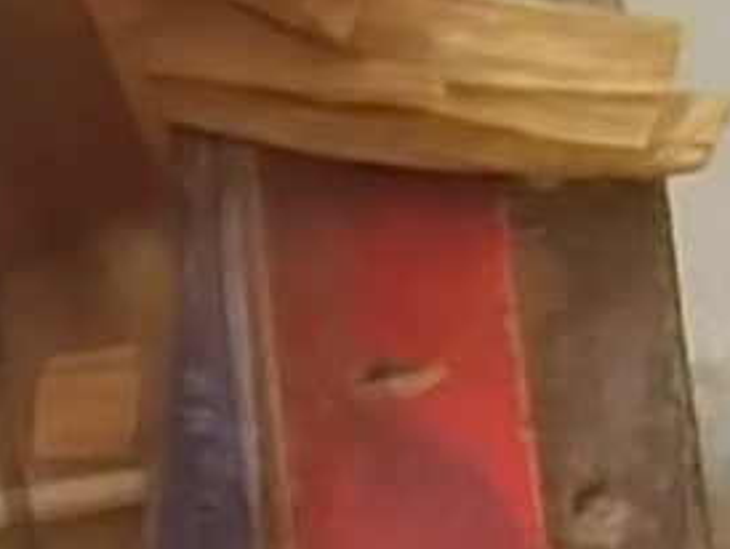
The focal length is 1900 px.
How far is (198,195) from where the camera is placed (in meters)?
0.316

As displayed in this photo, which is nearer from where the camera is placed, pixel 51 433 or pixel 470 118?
pixel 51 433

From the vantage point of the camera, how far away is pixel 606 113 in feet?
1.104

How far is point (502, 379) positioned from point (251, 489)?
0.177 ft

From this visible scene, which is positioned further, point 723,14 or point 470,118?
point 723,14

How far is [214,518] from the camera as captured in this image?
0.293 m

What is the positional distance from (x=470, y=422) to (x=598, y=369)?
1.11 inches

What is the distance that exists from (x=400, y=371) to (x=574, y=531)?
4.0cm

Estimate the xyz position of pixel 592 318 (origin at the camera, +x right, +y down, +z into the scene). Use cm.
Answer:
(4.0, 0.8, 34.2)

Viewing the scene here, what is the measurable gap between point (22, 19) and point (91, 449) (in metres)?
0.071

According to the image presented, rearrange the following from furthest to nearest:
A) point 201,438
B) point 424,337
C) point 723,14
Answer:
point 723,14
point 424,337
point 201,438

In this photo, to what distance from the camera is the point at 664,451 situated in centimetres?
33.5

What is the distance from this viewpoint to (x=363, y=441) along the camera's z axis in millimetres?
322

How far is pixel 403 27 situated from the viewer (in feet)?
1.058

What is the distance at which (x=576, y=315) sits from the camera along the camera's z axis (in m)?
0.341

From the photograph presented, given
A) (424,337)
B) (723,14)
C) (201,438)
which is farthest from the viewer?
(723,14)

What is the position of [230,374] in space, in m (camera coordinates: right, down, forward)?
(-0.021, 0.016, 0.302)

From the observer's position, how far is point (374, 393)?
0.325 m

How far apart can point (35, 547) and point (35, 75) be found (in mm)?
73

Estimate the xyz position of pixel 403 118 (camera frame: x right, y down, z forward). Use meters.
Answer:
(0.007, -0.027, 0.327)

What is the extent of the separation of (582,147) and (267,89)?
0.057 m

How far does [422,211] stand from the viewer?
1.098 ft

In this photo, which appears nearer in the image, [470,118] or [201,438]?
[201,438]
